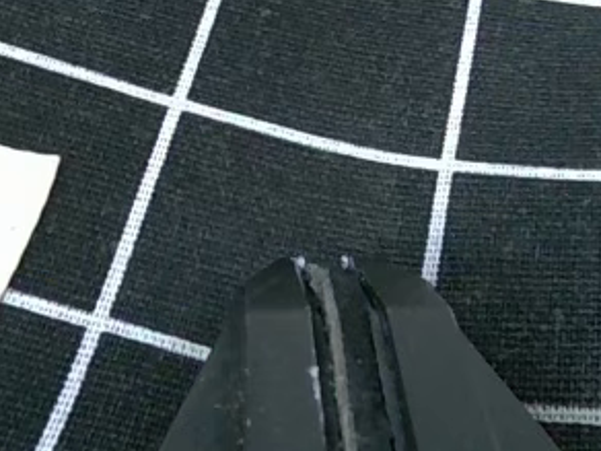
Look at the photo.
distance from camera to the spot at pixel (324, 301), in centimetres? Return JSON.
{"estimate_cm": 8.1}
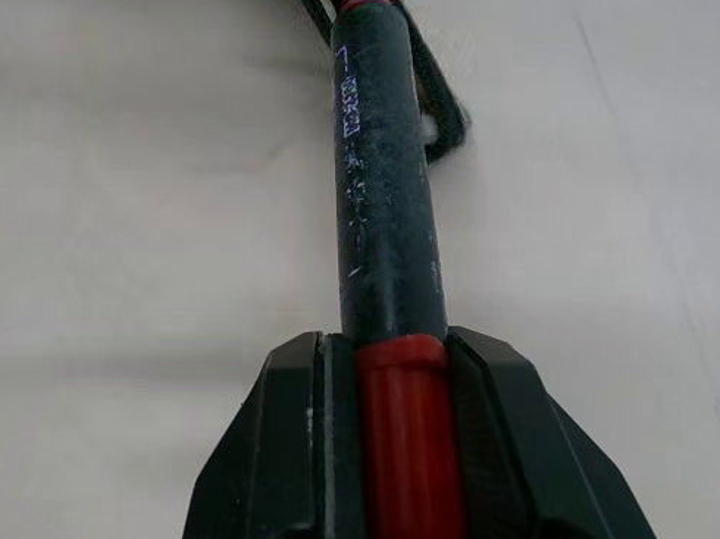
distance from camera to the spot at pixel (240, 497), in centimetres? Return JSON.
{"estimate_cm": 6.1}
